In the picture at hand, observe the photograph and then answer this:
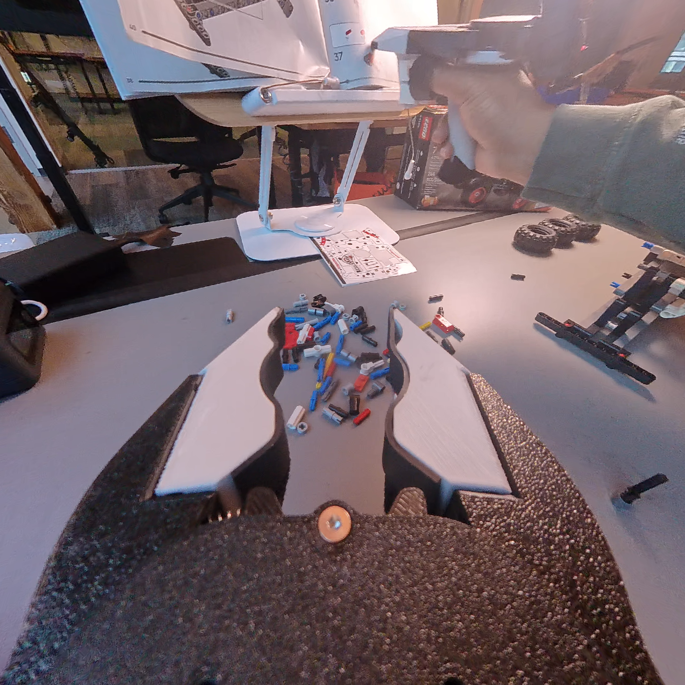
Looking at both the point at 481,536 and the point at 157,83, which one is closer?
the point at 481,536

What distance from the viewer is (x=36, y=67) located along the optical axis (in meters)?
3.510

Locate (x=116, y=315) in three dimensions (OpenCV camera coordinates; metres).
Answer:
(-0.223, -0.027, 0.284)

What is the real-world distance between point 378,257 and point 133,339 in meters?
0.294

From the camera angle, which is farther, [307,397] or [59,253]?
[59,253]

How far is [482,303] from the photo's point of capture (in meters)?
0.328

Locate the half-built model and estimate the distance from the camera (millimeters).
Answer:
[615,326], 287 millimeters

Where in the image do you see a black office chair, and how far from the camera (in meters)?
(189,148), 1.774 meters

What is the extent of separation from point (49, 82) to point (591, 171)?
5.989m

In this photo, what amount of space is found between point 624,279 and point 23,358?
638 millimetres

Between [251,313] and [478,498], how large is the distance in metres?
0.273

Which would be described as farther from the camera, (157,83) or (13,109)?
(13,109)

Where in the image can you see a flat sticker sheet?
(365, 257)

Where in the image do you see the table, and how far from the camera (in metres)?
(148,370), 0.236 metres

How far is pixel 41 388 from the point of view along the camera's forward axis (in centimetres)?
21.9

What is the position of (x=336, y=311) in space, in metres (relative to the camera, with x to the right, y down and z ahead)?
(-0.006, -0.032, 0.298)

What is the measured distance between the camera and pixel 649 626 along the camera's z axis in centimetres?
14.0

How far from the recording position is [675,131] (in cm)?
19.9

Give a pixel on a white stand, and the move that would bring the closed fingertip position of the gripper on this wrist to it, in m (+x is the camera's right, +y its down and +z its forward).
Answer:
(315,229), offset (-0.040, -0.152, 0.272)

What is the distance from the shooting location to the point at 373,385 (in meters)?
0.232

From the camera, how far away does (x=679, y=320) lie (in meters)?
0.320

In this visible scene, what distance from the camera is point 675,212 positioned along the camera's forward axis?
211 mm
